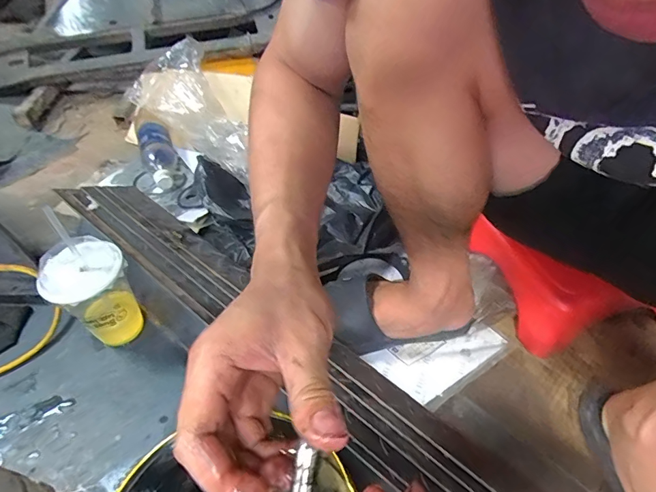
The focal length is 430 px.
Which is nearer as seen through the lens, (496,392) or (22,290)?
(496,392)

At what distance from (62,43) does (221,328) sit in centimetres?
125.0

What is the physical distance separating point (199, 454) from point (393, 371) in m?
0.40

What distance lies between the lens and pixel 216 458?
0.634 feet

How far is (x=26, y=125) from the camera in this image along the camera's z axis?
1.01m

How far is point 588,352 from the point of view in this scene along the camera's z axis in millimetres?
554

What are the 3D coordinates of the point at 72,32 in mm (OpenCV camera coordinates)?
(-656, -549, 1106)

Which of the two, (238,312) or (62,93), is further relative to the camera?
(62,93)

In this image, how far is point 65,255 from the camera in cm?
51.2

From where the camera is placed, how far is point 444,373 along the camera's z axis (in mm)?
548

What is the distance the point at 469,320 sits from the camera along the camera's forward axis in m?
0.57

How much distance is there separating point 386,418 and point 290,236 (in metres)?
0.23

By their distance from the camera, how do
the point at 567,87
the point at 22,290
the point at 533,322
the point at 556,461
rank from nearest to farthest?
the point at 567,87 < the point at 556,461 < the point at 533,322 < the point at 22,290

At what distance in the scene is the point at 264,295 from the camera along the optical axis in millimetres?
238

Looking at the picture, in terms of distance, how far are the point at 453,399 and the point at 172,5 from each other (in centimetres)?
106.5

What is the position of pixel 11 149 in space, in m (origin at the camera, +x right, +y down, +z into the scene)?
(-0.717, -0.219, 0.976)

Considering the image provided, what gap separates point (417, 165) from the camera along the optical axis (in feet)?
1.08

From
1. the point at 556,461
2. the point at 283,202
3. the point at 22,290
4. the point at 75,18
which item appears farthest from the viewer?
the point at 75,18

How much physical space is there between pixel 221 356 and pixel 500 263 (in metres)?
0.45

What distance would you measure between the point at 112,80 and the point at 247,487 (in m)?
1.18

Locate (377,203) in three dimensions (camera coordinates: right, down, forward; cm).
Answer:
(8.0, -6.9, 69.9)

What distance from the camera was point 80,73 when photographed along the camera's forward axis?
110.8 cm

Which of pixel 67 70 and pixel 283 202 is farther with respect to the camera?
pixel 67 70
